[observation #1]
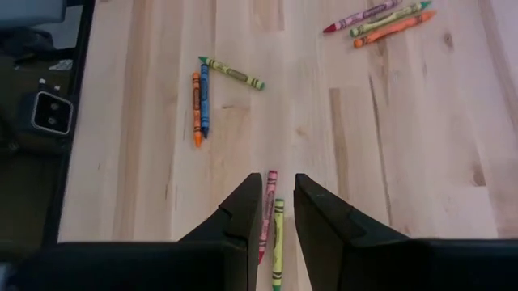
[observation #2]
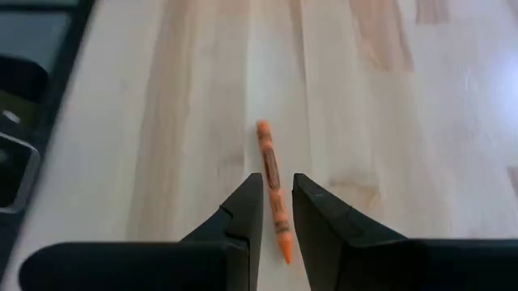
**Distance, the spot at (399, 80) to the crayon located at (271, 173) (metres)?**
About 0.13 m

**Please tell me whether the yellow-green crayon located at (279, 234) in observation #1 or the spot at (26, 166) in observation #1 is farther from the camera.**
The spot at (26, 166) in observation #1

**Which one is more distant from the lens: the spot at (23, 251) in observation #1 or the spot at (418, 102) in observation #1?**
The spot at (23, 251) in observation #1

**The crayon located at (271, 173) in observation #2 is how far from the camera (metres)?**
About 0.18 m

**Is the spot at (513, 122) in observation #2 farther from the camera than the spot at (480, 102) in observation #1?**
Nope

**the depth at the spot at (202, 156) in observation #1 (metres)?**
About 0.29 m

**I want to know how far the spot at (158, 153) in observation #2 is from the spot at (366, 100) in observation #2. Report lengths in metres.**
About 0.16 m

